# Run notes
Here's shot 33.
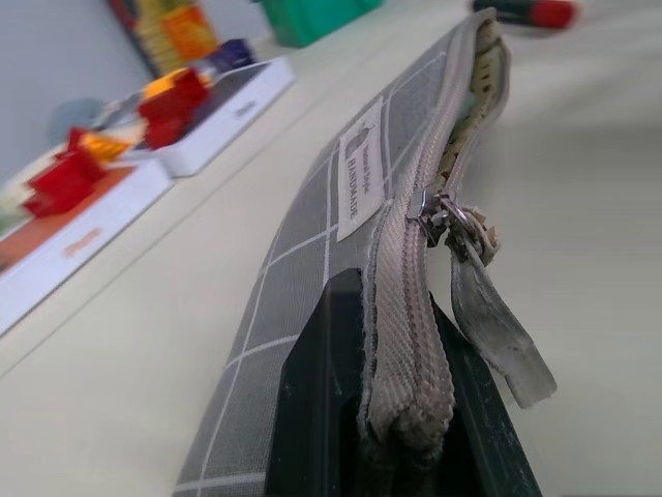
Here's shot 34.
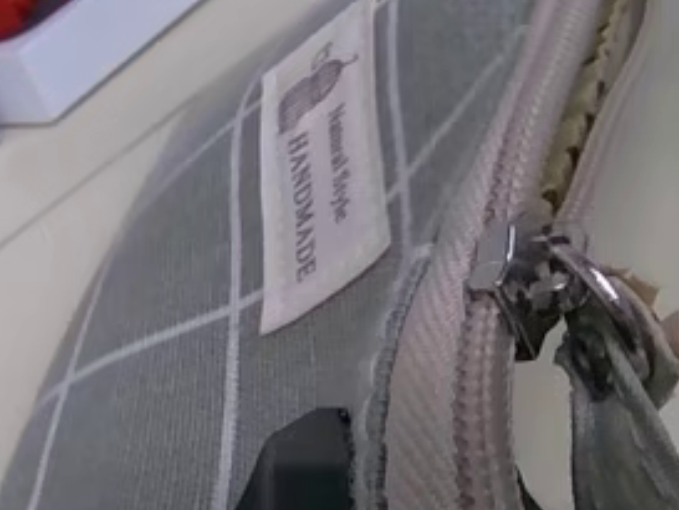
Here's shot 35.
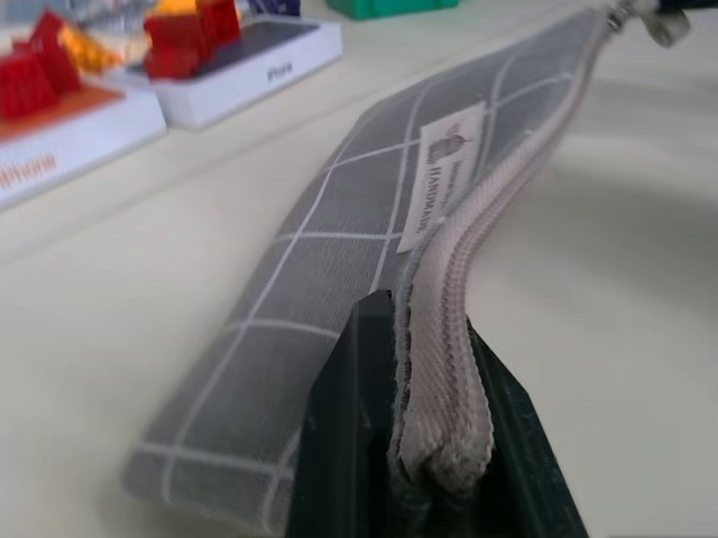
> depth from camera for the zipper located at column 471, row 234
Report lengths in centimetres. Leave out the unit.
8.3
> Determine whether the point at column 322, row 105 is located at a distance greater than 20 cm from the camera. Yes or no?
yes
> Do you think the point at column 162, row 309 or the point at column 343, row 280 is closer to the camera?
point at column 343, row 280
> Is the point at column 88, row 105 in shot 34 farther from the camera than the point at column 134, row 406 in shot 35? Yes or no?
yes
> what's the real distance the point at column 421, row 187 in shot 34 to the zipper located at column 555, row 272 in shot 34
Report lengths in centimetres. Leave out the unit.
3.8
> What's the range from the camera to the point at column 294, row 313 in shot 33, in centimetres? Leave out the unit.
12.2
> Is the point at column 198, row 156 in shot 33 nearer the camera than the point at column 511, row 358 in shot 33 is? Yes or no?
no
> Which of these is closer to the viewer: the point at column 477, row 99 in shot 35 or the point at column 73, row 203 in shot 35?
point at column 477, row 99 in shot 35
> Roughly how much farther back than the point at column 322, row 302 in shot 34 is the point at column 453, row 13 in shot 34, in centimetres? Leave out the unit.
2.4
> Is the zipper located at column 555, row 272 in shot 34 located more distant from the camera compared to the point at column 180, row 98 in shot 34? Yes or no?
no
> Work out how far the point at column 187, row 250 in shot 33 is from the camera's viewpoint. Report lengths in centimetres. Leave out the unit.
24.8
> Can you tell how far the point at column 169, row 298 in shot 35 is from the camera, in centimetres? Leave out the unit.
16.9
